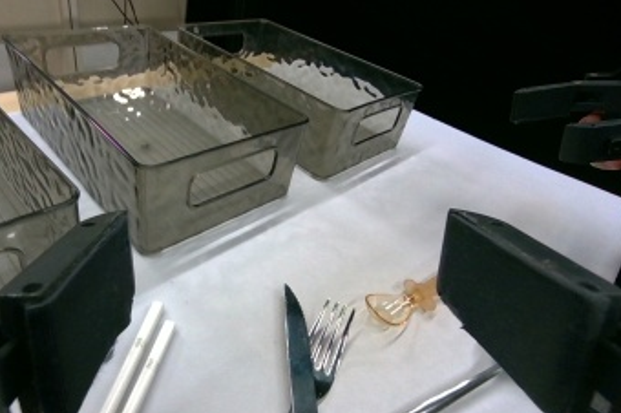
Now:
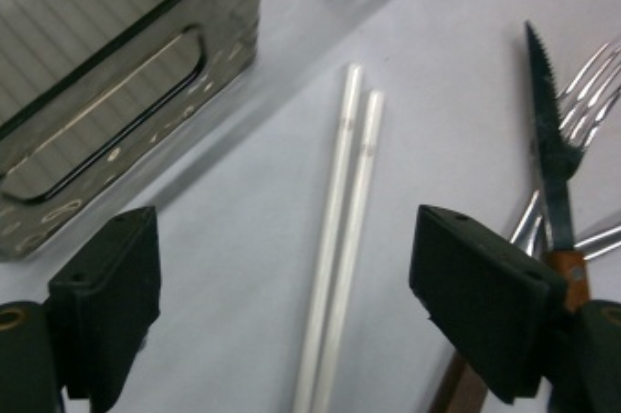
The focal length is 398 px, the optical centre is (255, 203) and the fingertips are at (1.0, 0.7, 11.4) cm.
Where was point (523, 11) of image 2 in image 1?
[287, 279]
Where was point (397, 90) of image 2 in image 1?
[188, 323]
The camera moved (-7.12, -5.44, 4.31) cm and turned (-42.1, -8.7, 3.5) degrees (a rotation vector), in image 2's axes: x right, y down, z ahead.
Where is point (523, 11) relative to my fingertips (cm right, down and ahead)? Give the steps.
Match in image 1: (287, 279)
Lens distortion: small
Corrected for the turn = (287, 279) rotated by (42.1, 8.7, -3.5) degrees = (357, -47)
Disparity in x = 357 − 523 = -166 px
Pixels from centre = 357 − 255 = 102 px
Depth = (focal length × move right − pixels from centre × move ahead) / disparity = (398 × (-7.12) − 102 × 4.31) / (-166) = (-2833.76 − 439.62) / (-166) = -3273.38 / (-166) = 19.7 cm
Right of the camera ≈ 13.4 cm
Down from the camera ≈ -9.6 cm
From the fingertips = (right, down, depth) − fingertips = (13.4, -9.6, 19.7) − (1.0, 0.7, 11.4) = (12.4, -10.3, 8.3) cm
Between the fingers? no
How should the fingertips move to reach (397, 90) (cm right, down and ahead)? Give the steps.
Match in image 1: (188, 323)
Lens distortion: small
Corrected for the turn = (188, 323) rotated by (42.1, 8.7, -3.5) degrees = (248, 17)
Disparity in x = 248 − 397 = -149 px
Pixels from centre = 248 − 255 = -7 px
Depth = (focal length × move right − pixels from centre × move ahead) / disparity = (398 × (-7.12) − (-7) × 4.31) / (-149) = (-2833.76 − (-30.17)) / (-149) = -2803.59 / (-149) = 18.8 cm
Right of the camera = (x − centre x) × depth / focal length = (397 − 255) × 18.8 / 398 = 6.7 cm
Down from the camera = (y − centre y) × depth / focal length = (90 − 203) × 18.8 / 398 = -5.3 cm
From the fingertips = (right, down, depth) − fingertips = (6.7, -5.3, 18.8) − (1.0, 0.7, 11.4) = (5.7, -6.0, 7.4) cm
Between the fingers? no
